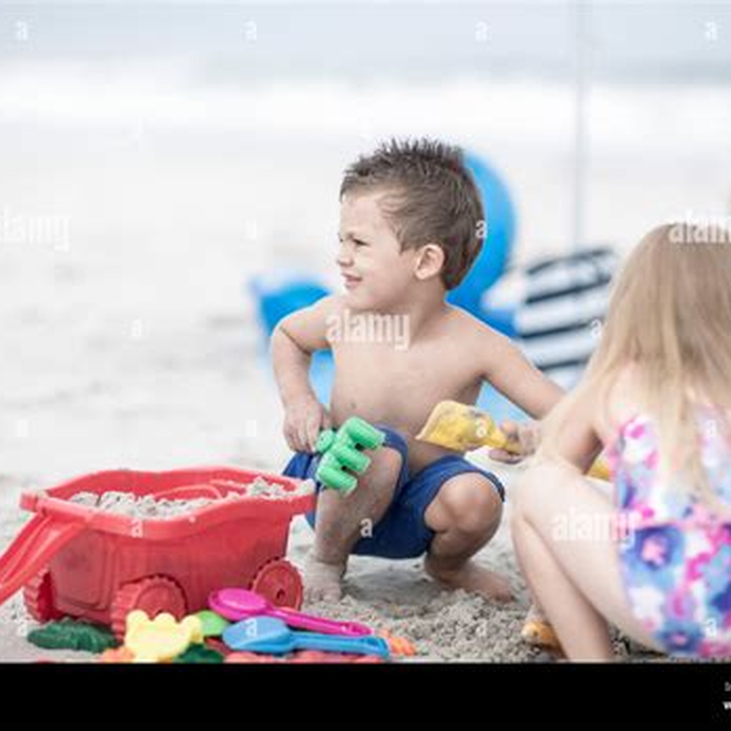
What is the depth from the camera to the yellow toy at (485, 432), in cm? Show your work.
Edges: (427, 418), (611, 470)
Physical span parallel to the image plane: about 31.5 cm
Span in pixels = sqrt((611 - 427)^2 + (470 - 418)^2) = 191 px
Focal length: about 1470 px
Distance from the camera = focal length * physical span / span in pixels = 1470 * 31.5 / 191 = 242.4 cm
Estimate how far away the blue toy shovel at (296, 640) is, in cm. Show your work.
Edges: (223, 631), (389, 648)
Physical span parallel to the image plane: about 24.5 cm
Span in pixels = sqrt((389 - 223)^2 + (648 - 631)^2) = 167 px
Distance from the camera = focal length * physical span / span in pixels = 1470 * 24.5 / 167 = 215.7 cm
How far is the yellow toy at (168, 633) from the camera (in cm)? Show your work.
Edges: (124, 635), (203, 641)
Physical span parallel to the image plane: about 11.3 cm
Span in pixels = sqrt((203 - 124)^2 + (641 - 635)^2) = 79 px
Distance from the camera = focal length * physical span / span in pixels = 1470 * 11.3 / 79 = 210.3 cm
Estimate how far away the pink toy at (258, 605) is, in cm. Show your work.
Edges: (208, 605), (368, 627)
Physical span parallel to the image plane: about 24.5 cm
Span in pixels = sqrt((368 - 208)^2 + (627 - 605)^2) = 162 px
Distance from the camera = focal length * physical span / span in pixels = 1470 * 24.5 / 162 = 222.3 cm
